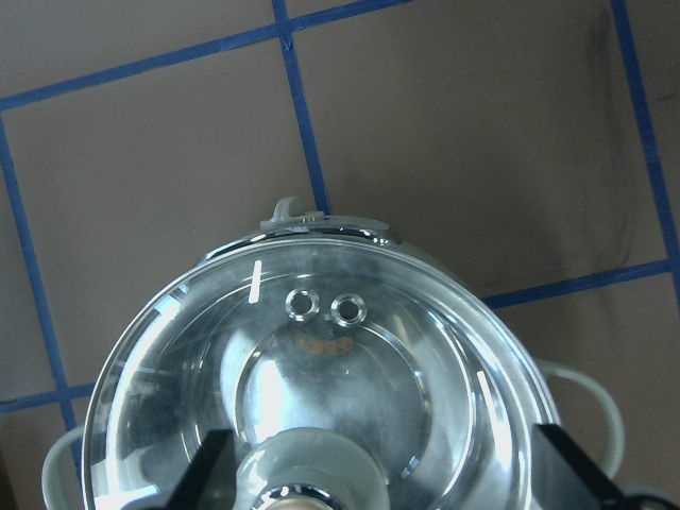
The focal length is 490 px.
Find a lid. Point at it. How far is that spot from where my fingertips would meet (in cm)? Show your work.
Where the fingertips would meet: pixel (379, 436), depth ≈ 16.0 cm
Lid: pixel (336, 334), depth ≈ 29.5 cm
Forward = object depth − fingertip depth = 29.5 − 16.0 = 13.5 cm
Right of the fingertips ≈ -1.7 cm
Down from the fingertips ≈ -1.1 cm
Distance = √(forward² + right² + down²) = √(13.5² + (-1.7)² + (-1.1)²) = 13.7 cm
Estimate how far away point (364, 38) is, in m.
0.370
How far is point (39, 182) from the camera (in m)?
0.393
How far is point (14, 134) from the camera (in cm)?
39.3
